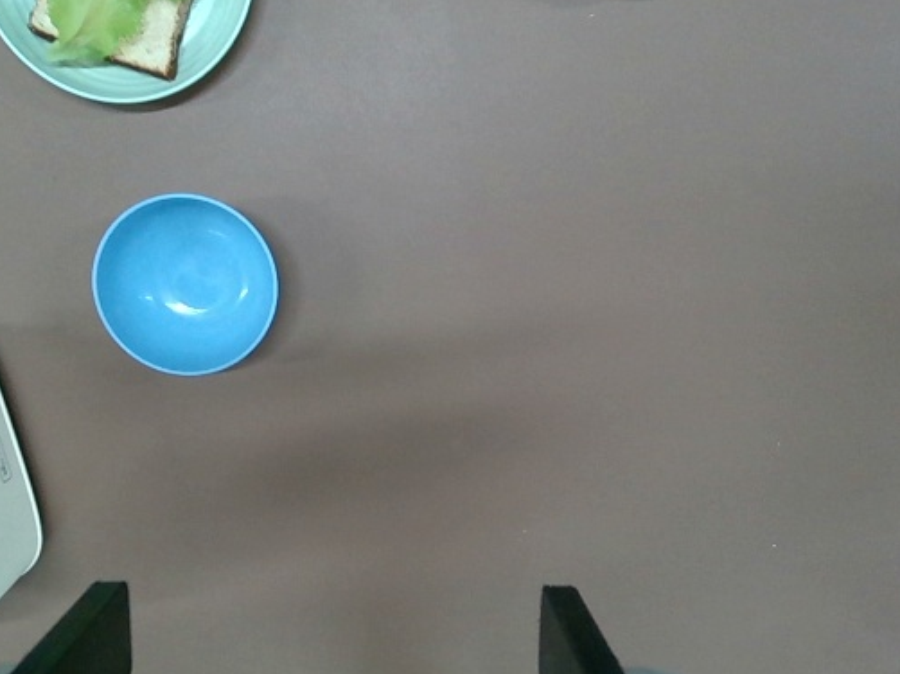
Q1. Should the robot move its gripper left or right to get away from the blue bowl at (184, 266)?
A1. Right

Q2. If the gripper travels 29 cm the way it's pointing, do its fingertips stop short of the point level with the blue bowl at (184, 266)?
A2. Yes

